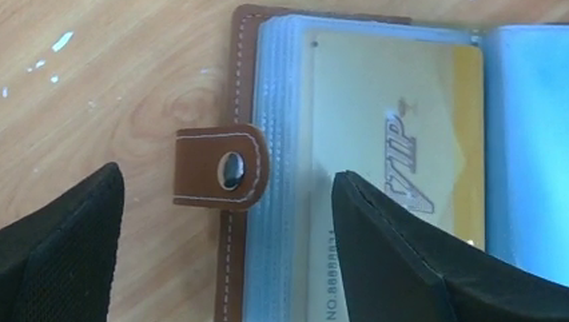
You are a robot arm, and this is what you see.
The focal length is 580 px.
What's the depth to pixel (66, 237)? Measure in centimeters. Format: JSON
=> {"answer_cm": 9.7}
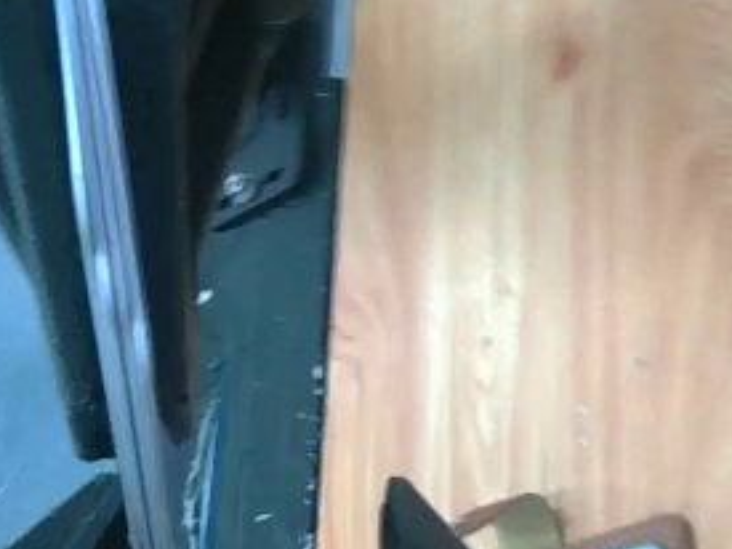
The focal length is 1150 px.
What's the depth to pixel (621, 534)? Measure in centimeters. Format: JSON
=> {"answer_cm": 31.1}
